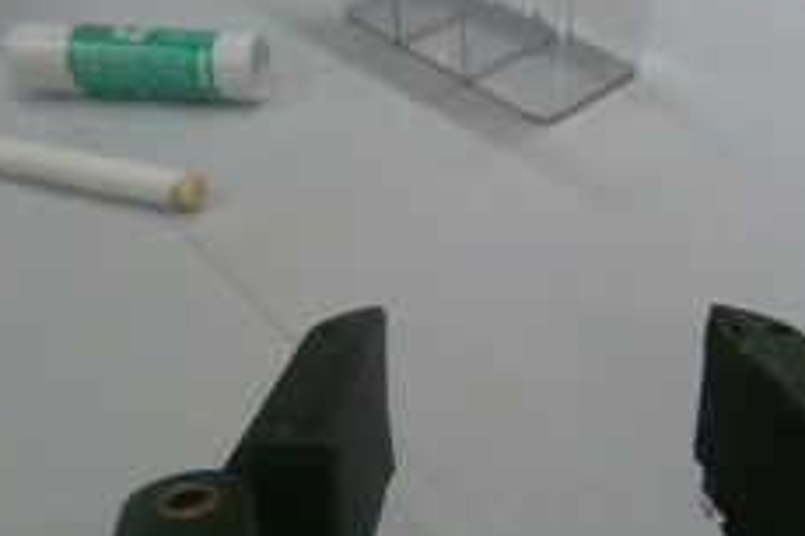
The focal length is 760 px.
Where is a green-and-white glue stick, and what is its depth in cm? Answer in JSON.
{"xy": [141, 61], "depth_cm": 28.0}
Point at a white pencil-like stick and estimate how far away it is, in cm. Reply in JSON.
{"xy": [15, 159], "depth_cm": 25.8}
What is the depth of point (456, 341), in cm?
21.3
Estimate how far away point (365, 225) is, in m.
0.246
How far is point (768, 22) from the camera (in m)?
0.333
